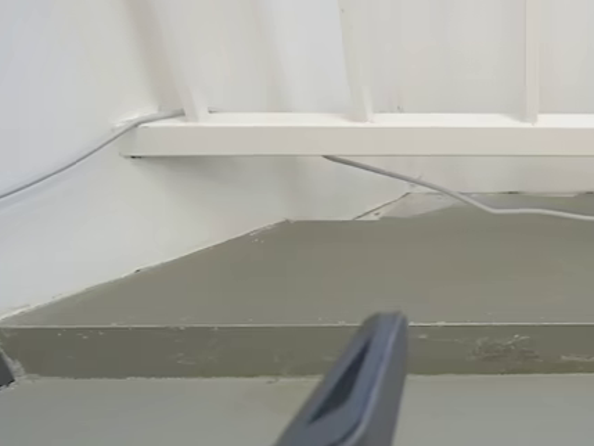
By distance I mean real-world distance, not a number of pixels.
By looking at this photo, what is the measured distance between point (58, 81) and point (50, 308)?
10.46 inches

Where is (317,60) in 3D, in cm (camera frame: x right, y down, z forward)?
(3.2, -21.7, 95.8)

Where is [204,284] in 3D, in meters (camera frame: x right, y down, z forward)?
(-0.108, 0.077, 0.903)

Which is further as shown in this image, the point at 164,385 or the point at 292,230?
the point at 292,230

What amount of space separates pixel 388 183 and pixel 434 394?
1.152 ft

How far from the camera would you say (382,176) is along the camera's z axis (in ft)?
3.261

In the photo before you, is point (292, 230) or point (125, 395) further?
point (292, 230)

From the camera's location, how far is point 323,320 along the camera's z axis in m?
0.797

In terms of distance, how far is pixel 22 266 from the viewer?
882 millimetres

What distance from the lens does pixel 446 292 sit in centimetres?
80.4

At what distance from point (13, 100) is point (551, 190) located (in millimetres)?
687

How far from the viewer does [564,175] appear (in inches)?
38.58

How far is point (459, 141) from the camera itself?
0.774 meters

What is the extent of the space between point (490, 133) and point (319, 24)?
0.977 feet

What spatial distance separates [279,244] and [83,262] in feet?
0.750

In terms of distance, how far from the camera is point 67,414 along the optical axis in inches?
33.60

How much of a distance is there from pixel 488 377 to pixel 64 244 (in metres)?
0.513

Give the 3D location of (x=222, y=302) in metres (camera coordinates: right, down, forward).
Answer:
(-0.084, 0.095, 0.863)

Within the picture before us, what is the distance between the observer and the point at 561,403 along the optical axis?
701 millimetres

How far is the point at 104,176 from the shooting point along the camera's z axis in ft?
2.901
